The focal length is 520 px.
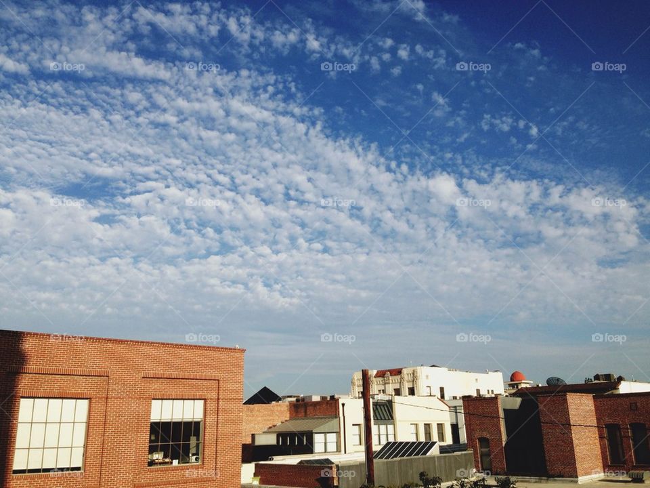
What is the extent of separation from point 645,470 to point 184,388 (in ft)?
110

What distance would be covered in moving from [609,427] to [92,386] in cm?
3653

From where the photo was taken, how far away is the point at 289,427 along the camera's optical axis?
146ft

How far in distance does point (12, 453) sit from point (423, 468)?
78.3ft

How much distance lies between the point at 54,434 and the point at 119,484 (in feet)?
10.4

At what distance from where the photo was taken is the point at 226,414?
78.1ft

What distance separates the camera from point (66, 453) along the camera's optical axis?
1922cm

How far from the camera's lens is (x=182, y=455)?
22.3m

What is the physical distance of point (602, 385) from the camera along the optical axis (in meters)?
51.6

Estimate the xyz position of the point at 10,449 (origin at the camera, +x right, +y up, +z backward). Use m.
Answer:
(-10.77, -7.04, -17.95)

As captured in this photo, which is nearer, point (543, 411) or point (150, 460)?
point (150, 460)

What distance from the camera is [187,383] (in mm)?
22906

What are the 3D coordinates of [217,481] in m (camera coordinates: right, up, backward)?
(-4.66, -10.31, -22.77)

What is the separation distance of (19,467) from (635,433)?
1536 inches

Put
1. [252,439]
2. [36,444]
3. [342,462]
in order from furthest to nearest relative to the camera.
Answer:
1. [252,439]
2. [342,462]
3. [36,444]

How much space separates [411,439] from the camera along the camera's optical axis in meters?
47.1

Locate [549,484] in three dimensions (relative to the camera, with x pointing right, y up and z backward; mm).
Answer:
(15085, -16177, -35219)

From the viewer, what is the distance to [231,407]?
79.0 feet

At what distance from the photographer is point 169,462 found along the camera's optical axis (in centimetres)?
2183

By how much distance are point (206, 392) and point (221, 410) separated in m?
1.12

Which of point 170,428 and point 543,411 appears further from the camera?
point 543,411

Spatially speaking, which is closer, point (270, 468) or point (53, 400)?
point (53, 400)

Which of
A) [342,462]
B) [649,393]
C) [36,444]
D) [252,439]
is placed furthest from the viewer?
[252,439]
